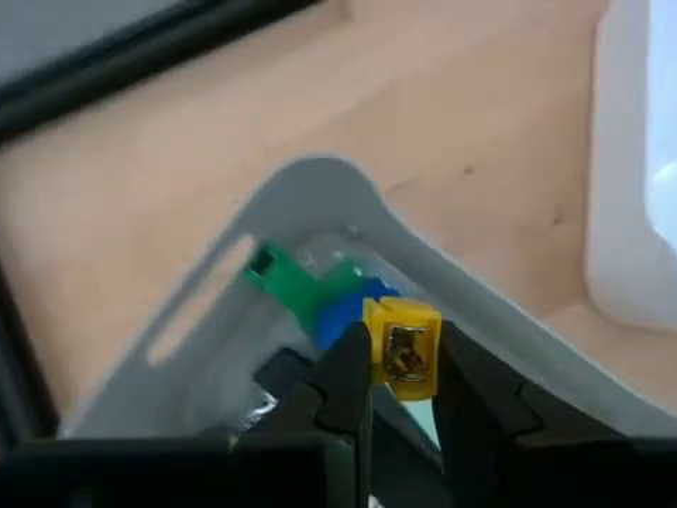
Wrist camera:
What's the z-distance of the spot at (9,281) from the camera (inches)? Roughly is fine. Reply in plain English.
Looking through the camera, the spot at (9,281) is about 9 inches away.
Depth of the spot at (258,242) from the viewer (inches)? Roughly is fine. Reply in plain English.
The spot at (258,242) has a depth from the camera of 7 inches.
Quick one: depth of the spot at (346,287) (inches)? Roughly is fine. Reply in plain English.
The camera's distance to the spot at (346,287) comes out to 8 inches.
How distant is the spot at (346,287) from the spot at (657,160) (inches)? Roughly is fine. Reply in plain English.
In the real scene, the spot at (657,160) and the spot at (346,287) are separated by 5 inches, point to point.
